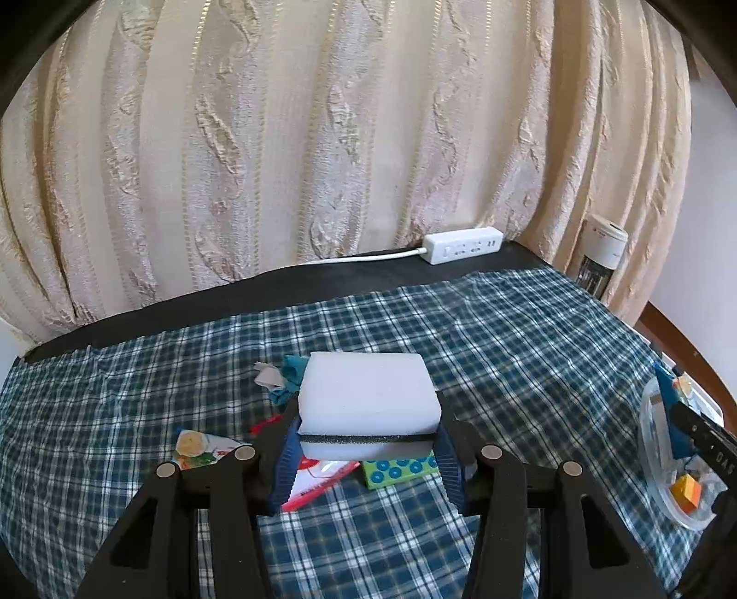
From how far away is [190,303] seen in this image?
361 mm

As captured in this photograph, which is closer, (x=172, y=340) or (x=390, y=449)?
(x=390, y=449)

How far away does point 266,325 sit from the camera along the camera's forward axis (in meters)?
0.334

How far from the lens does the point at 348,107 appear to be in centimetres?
27.9

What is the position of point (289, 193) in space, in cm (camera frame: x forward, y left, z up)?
(34.1, 10.8, 17.4)

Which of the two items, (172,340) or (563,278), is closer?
(172,340)

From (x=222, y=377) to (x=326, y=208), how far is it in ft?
0.861

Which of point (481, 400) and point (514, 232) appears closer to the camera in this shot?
point (481, 400)

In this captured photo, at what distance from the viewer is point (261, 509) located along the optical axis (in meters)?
0.059

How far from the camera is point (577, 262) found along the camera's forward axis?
0.568m

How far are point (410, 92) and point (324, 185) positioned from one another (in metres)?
0.186

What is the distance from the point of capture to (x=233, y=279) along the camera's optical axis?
0.401 m

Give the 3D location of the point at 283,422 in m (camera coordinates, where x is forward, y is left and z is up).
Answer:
(0.091, 0.030, -0.034)

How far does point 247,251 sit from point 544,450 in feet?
1.447

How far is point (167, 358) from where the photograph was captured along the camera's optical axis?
280 mm

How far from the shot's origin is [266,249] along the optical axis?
15.29 inches

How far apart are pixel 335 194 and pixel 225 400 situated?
0.297 meters

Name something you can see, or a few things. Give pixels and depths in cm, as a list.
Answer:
- dark table (194,304): 35.8 cm
- blue-and-white checked cloth (484,332): 33.6 cm
- white sponge (366,392): 10.3 cm
- worktop (507,332): 33.6 cm
